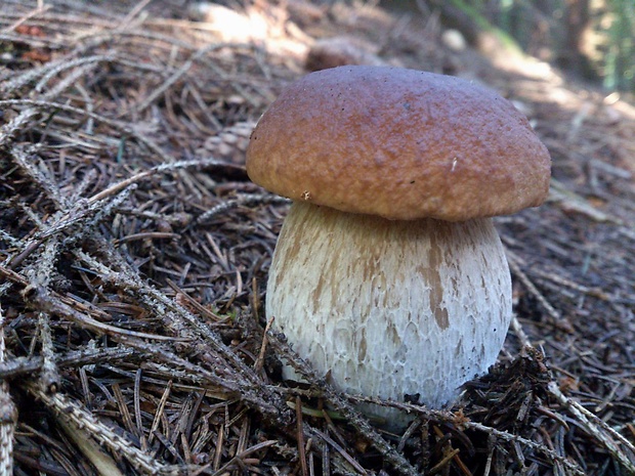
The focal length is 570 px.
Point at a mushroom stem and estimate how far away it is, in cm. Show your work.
Location: (391, 302)
Endpoints: (270, 275), (506, 327)
Apparent size = sqrt((506 - 270)**2 + (327 - 275)**2) = 242 px
Actual size ~ 7.5 cm
Distance from the camera = focal length * actual size / apparent size = 570 * 7.5 / 242 = 17.7 cm
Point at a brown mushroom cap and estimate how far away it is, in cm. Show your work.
Location: (398, 145)
Endpoints: (253, 133), (550, 160)
Apparent size = sqrt((550 - 253)**2 + (160 - 133)**2) = 298 px
Actual size ~ 8.3 cm
Distance from the camera = focal length * actual size / apparent size = 570 * 8.3 / 298 = 15.9 cm
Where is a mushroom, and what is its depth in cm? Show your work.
Location: (394, 228)
Endpoints: (391, 69), (397, 425)
Apparent size = sqrt((397 - 391)**2 + (425 - 69)**2) = 356 px
Actual size ~ 10.9 cm
Distance from the camera = focal length * actual size / apparent size = 570 * 10.9 / 356 = 17.5 cm
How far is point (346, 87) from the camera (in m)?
0.168
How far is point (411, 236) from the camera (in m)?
0.177
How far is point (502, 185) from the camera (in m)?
0.158
